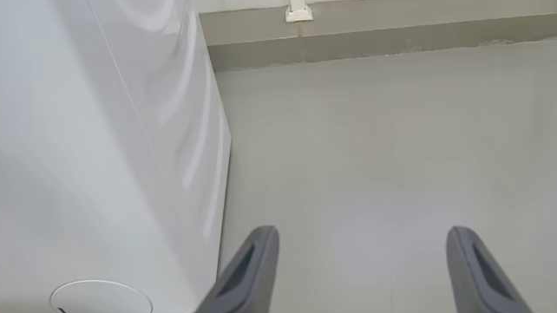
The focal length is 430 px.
(1) Distance of the spot at (x=523, y=221) from the lens in centimeters? Number only.
Solution: 59.3
(2) From the camera's point of view, is the spot at (x=431, y=284) more than 24 cm away?
Solution: yes
(3) How much distance separates the camera from the spot at (x=91, y=145) in centimeters? Number only.
Solution: 37.9
(4) Going by depth from the camera, is the spot at (x=64, y=41) the nearer one relative to the spot at (x=166, y=261)?
Solution: yes
(5) In this image, is the spot at (x=442, y=107) over 200 cm away from the camera?
Solution: no
